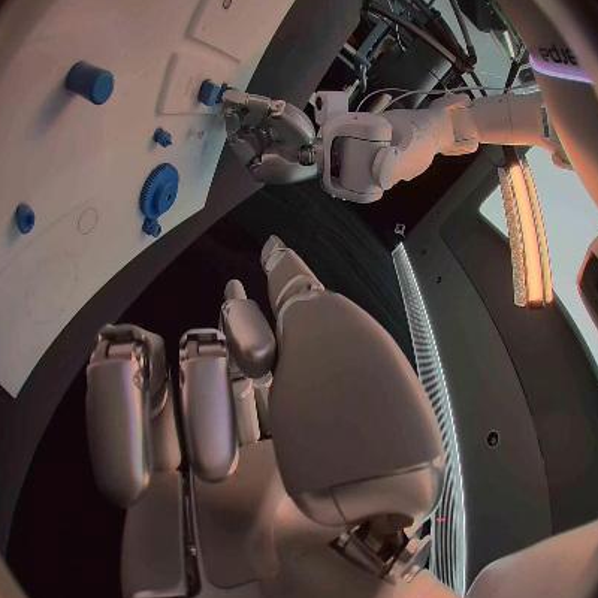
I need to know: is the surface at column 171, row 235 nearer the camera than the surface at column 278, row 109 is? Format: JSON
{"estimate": false}
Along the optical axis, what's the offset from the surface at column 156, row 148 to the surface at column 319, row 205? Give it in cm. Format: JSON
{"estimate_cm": 185.8}
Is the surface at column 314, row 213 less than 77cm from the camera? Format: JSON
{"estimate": false}
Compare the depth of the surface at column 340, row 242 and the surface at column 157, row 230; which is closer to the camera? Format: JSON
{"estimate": "surface at column 157, row 230"}
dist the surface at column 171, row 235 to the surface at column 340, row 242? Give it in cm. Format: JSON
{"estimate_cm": 168.2}
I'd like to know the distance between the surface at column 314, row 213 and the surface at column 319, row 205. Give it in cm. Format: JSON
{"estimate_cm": 23.8}
